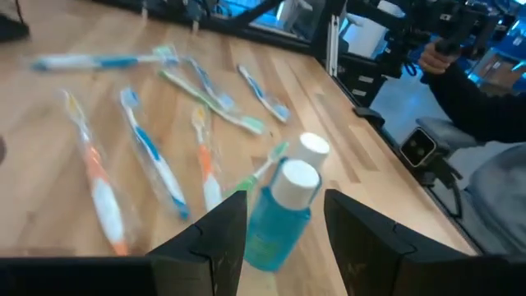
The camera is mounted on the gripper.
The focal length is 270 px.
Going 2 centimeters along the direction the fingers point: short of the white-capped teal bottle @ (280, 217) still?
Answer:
yes
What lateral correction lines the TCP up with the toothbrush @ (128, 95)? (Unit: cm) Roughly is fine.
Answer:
left by 17 centimeters
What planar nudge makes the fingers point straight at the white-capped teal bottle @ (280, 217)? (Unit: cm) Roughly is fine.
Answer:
left by 0 centimeters, down by 4 centimeters
